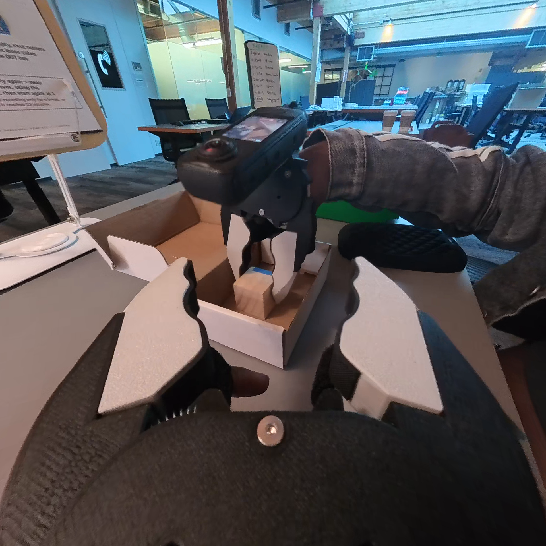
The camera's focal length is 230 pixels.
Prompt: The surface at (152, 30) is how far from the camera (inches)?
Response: 165.7 in from the camera.

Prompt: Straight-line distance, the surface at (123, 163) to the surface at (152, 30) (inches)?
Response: About 96.5 in.

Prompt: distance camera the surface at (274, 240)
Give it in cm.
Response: I'd say 22.6 cm.

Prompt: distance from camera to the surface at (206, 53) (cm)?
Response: Approximately 469.1 cm.

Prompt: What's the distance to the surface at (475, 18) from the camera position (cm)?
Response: About 460.7 cm.

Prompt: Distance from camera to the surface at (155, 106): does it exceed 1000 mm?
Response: Yes

